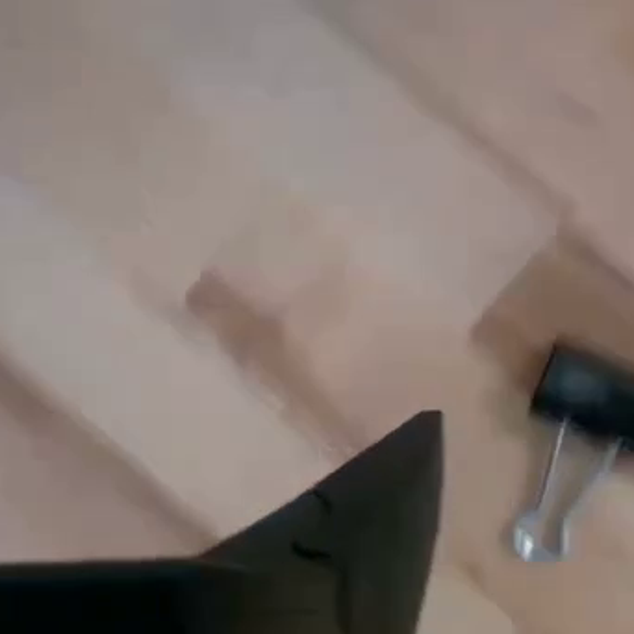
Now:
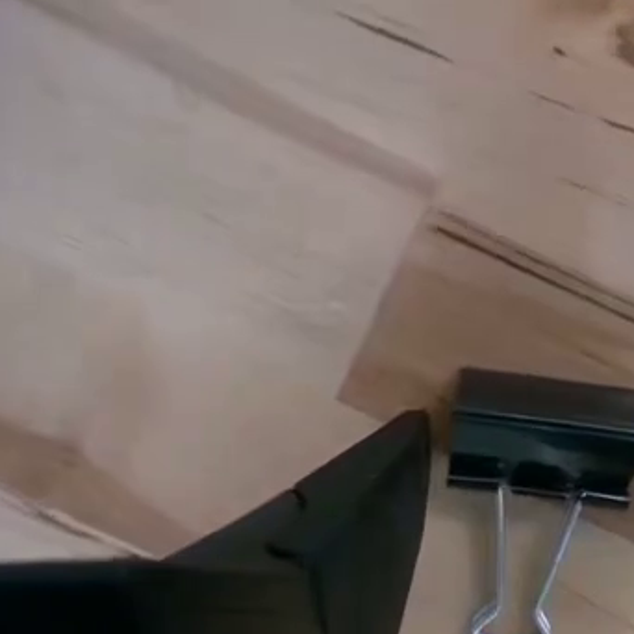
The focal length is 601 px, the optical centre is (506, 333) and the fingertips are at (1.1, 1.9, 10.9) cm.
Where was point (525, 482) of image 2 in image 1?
[580, 425]
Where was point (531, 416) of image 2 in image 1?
[594, 383]
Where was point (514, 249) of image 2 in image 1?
[614, 263]
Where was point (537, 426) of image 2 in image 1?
[596, 390]
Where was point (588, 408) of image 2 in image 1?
out of view
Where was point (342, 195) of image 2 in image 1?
[506, 202]
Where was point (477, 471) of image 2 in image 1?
[549, 411]
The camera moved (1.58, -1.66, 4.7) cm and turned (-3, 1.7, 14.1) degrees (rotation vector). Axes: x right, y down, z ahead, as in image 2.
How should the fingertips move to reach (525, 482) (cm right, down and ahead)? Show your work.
Same point in image 1: (580, 425)
Lens distortion: small
Corrected for the turn = (580, 425) rotated by (3, -1.7, -14.1) degrees = (578, 375)
Disparity in y = 375 - 482 = -107 px
Pixels from centre = 375 - 333 = 42 px
Depth = (focal length * move down - pixels from centre * move ahead) / disparity = (601 * (-1.66) - 42 * 4.7) / (-107) = (-997.66 - 197.4) / (-107) = -1195.06 / (-107) = 11.2 cm
Right of the camera = (x - centre x) * depth / focal length = (525 - 506) * 11.2 / 601 = 0.4 cm
Down from the camera = (y - centre y) * depth / focal length = (482 - 333) * 11.2 / 601 = 2.8 cm
Offset = (right, down, depth) - fingertips = (0.4, 2.8, 11.2) - (1.1, 1.9, 10.9) = (-0.7, 0.9, 0.3) cm
If I closed now, would that point be between the fingertips? yes
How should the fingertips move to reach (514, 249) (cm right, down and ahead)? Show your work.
Same point in image 1: (614, 263)
Lens distortion: small
Corrected for the turn = (614, 263) rotated by (3, -1.7, -14.1) degrees = (572, 209)
Disparity in x = 572 - 514 = 58 px
Pixels from centre = 572 - 506 = 66 px
Depth = (focal length * move right - pixels from centre * move ahead) / disparity = (601 * 1.58 - 66 * 4.7) / 58 = (949.58 - 310.2) / 58 = 639.38 / 58 = 11.0 cm
Right of the camera = (x - centre x) * depth / focal length = (514 - 506) * 11.0 / 601 = 0.1 cm
Down from the camera = (y - centre y) * depth / focal length = (249 - 333) * 11.0 / 601 = -1.5 cm
Offset = (right, down, depth) - fingertips = (0.1, -1.5, 11.0) - (1.1, 1.9, 10.9) = (-1.0, -3.4, 0.1) cm
If I closed now, would that point be between the fingertips? no
